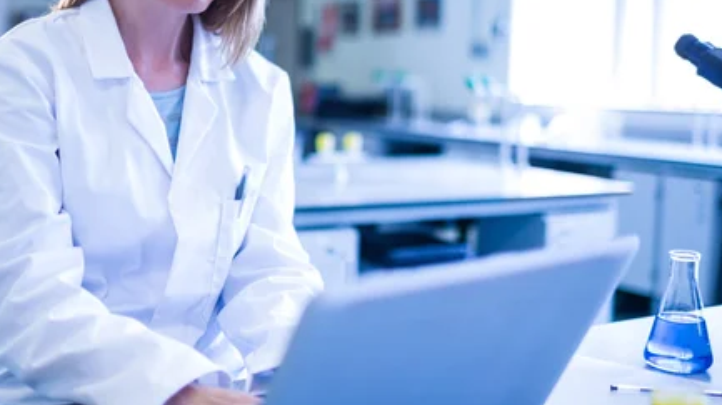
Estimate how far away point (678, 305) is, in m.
1.293
